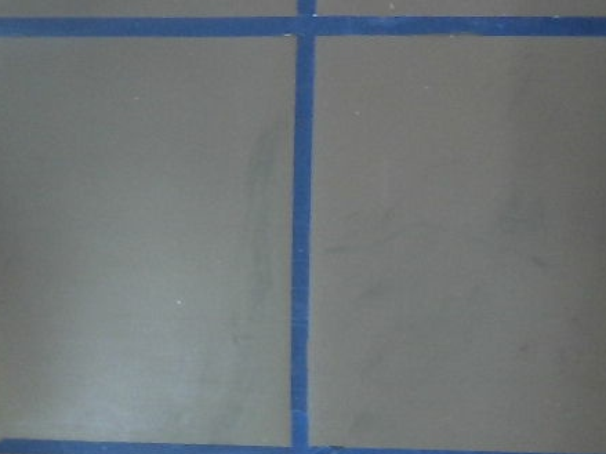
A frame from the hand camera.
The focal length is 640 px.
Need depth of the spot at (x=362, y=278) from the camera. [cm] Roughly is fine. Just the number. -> 35
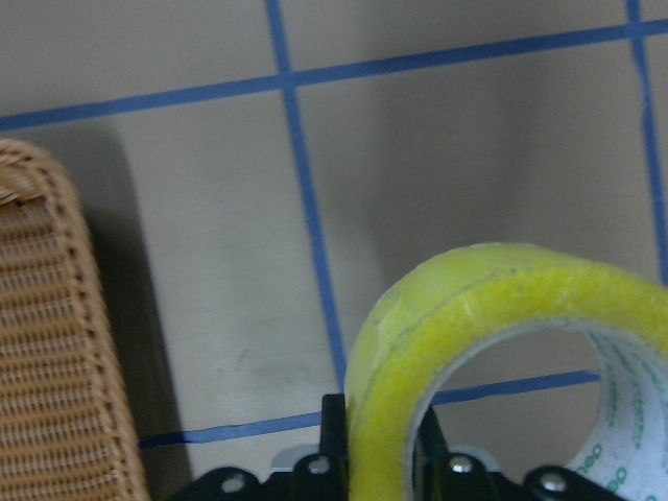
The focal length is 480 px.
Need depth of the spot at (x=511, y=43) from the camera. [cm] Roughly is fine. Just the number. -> 33
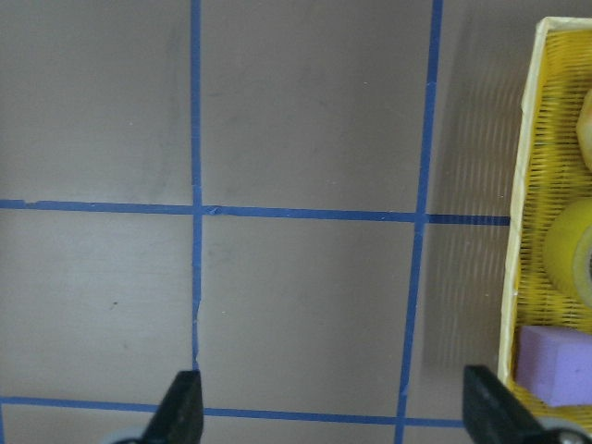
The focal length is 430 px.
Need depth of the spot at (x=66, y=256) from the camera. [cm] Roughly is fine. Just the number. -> 48
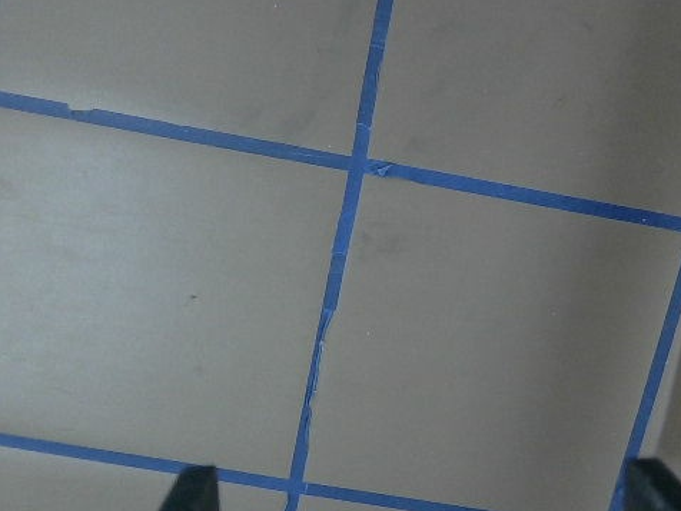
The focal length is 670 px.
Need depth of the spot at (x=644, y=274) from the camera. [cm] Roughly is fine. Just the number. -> 45
